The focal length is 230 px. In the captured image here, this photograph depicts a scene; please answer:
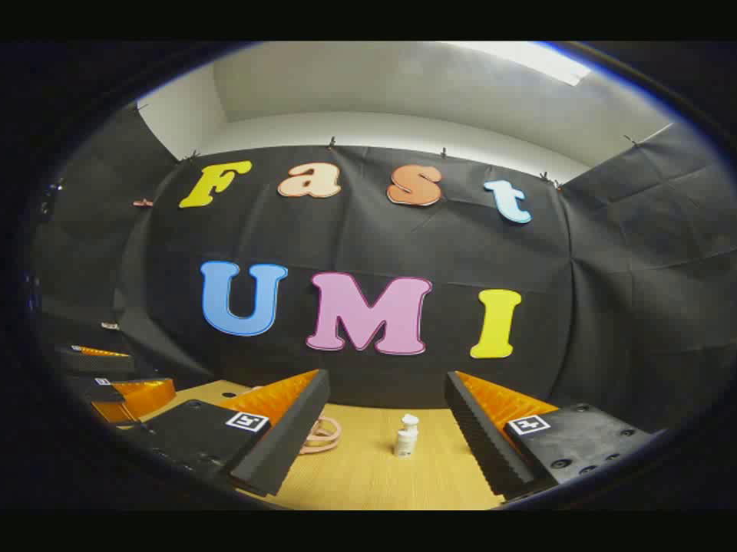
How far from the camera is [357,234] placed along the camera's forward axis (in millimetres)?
734

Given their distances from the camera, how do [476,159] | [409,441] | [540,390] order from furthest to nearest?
[476,159], [540,390], [409,441]

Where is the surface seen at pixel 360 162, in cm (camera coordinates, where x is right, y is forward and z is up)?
(-4.1, 79.6, 50.6)

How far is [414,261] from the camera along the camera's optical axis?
0.72m

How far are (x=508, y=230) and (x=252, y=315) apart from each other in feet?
3.17

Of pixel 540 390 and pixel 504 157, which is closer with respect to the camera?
pixel 540 390

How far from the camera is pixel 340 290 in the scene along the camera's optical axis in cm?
70.4

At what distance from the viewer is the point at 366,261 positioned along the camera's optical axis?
722 millimetres

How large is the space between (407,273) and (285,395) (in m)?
0.64

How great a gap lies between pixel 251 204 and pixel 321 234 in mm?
344

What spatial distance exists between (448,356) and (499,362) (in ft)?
0.66

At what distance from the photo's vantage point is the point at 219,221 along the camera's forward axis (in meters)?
0.73

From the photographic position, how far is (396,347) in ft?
2.23

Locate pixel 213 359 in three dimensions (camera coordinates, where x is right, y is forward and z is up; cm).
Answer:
(-62.0, 68.6, -34.9)

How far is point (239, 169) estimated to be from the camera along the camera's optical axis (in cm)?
73.8

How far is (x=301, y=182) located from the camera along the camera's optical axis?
30.49 inches

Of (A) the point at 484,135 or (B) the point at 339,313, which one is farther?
(A) the point at 484,135

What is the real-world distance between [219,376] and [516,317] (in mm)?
1151

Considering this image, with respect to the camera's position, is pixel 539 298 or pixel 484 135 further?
pixel 484 135

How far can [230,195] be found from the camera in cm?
74.0

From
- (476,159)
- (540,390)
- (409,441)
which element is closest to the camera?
(409,441)

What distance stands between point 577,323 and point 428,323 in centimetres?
66.5

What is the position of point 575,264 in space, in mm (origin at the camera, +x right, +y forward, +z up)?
(869, 671, 83)
